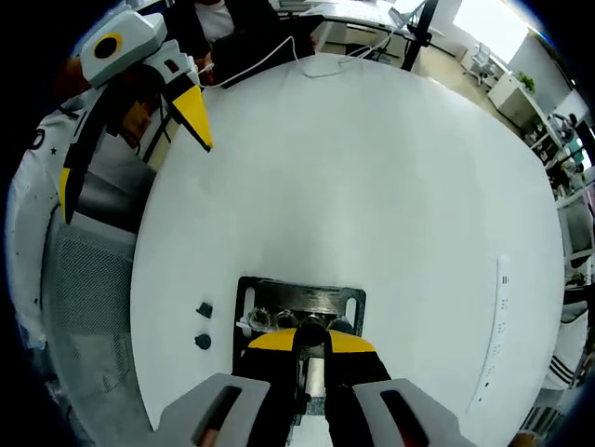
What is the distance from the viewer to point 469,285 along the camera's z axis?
205mm

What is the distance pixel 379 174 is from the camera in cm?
23.6

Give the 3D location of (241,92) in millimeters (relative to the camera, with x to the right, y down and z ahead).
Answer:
(-119, -260, 273)

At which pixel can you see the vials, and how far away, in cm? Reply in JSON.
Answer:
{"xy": [260, 318], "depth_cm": 14.9}

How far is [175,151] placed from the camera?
0.799 feet

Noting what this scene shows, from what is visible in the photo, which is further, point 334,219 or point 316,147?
point 316,147

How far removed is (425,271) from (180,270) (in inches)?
11.80

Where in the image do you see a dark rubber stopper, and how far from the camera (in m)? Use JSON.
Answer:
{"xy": [311, 332], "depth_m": 0.117}

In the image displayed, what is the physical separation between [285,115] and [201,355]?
34.6 cm

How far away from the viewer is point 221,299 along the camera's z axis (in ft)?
0.651

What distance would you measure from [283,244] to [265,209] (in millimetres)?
46

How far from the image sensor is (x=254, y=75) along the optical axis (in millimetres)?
287

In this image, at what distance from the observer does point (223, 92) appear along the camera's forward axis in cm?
27.5

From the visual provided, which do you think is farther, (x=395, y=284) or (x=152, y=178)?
(x=152, y=178)

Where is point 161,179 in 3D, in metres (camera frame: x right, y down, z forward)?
(-0.222, -0.088, 0.232)

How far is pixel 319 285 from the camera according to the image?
0.670 feet

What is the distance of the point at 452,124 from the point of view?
27.3 centimetres

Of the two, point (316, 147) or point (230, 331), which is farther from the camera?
point (316, 147)

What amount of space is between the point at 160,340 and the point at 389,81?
0.603 meters
